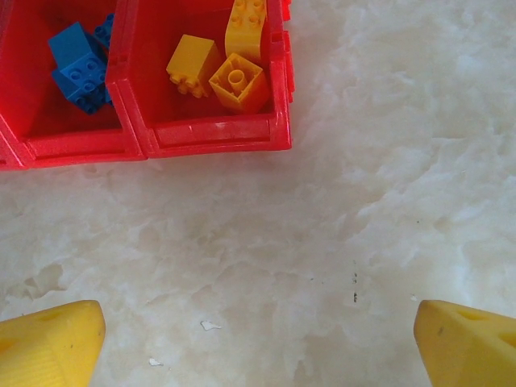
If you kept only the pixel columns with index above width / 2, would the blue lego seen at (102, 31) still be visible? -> No
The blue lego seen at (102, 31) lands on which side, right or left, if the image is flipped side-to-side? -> Right
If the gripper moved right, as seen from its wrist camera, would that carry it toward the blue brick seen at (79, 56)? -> No
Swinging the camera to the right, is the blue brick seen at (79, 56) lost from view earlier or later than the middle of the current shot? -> Earlier
